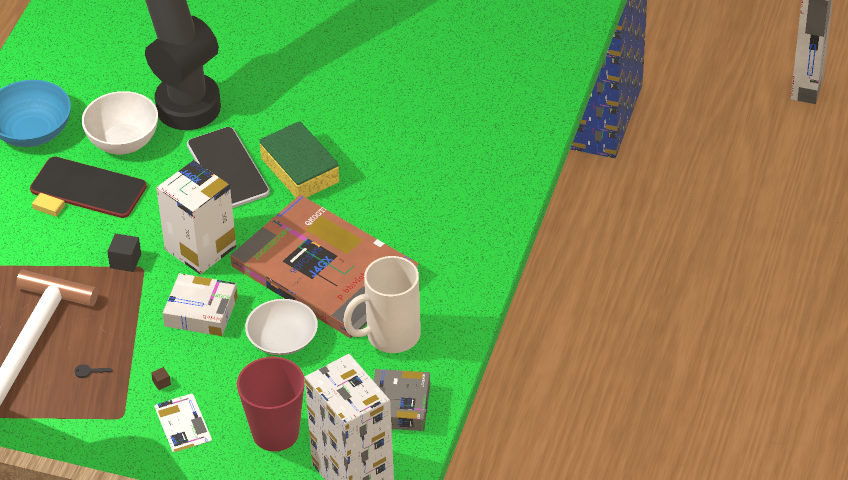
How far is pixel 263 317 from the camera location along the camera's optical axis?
3.563 meters

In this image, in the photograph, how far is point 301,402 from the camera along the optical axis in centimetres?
337.6

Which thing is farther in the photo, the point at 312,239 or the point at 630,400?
the point at 630,400

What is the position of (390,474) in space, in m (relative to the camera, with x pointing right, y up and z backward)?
(-0.043, -0.298, -3.350)

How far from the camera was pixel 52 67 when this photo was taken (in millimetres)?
3928

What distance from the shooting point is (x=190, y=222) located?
3.564m

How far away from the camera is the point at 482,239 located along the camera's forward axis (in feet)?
12.038

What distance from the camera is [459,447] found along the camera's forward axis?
15.156 ft

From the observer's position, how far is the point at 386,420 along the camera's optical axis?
3.269m

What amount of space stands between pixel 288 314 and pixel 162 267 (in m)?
0.204

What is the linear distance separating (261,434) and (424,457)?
0.213 meters

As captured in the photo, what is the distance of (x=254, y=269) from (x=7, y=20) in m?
1.966

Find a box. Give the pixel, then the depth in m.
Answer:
(348, 423), 3.225 m

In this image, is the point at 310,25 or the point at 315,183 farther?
the point at 310,25

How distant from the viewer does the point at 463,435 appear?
4.638 m

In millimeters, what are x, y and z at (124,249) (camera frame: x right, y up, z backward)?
(-412, -13, -3623)

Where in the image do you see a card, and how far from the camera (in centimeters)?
(182, 422), 345.5 centimeters

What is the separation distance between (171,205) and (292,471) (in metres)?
0.426

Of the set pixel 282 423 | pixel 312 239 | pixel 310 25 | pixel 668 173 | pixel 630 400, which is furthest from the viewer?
pixel 668 173
